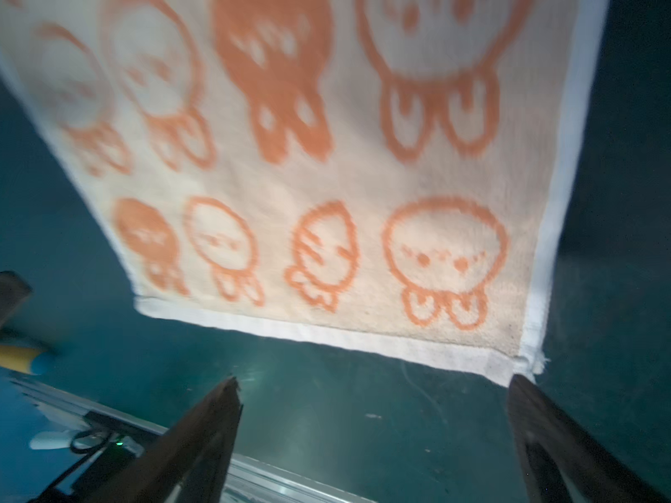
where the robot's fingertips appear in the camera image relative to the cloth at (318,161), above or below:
below
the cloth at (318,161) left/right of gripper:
left
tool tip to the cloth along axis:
6cm
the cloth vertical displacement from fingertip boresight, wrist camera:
up by 6cm
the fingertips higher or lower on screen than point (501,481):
higher
